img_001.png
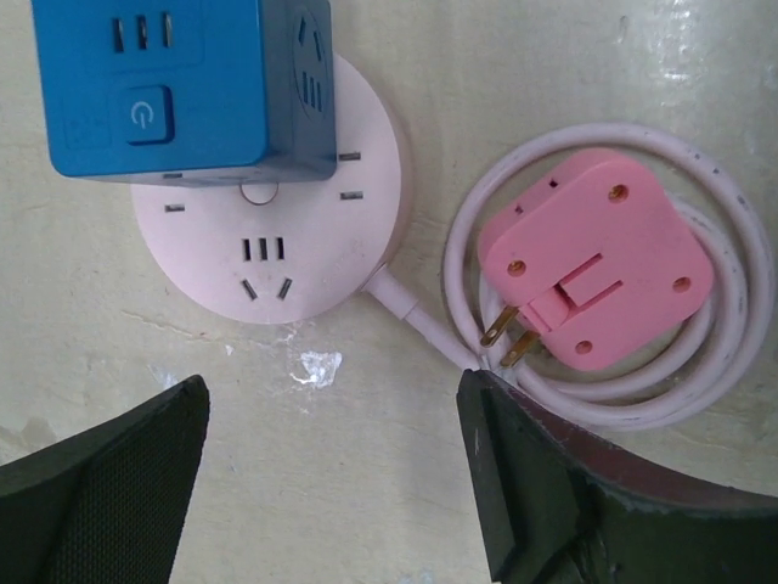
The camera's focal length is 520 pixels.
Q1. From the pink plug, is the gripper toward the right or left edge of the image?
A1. Left

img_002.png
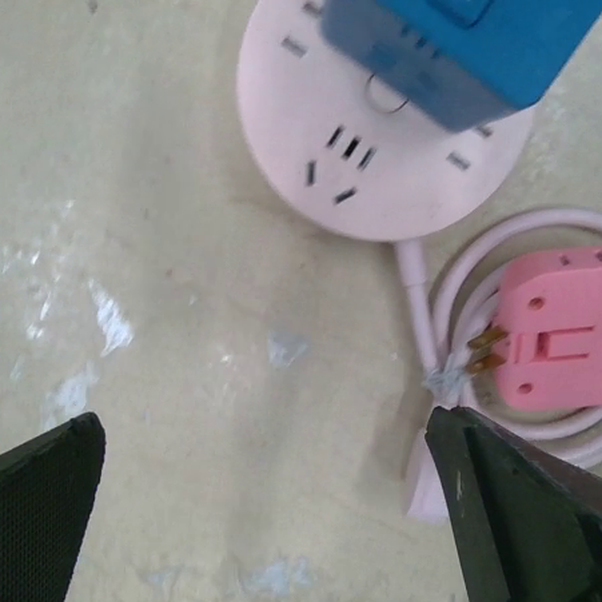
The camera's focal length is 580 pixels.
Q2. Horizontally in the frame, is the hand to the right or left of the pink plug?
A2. Left

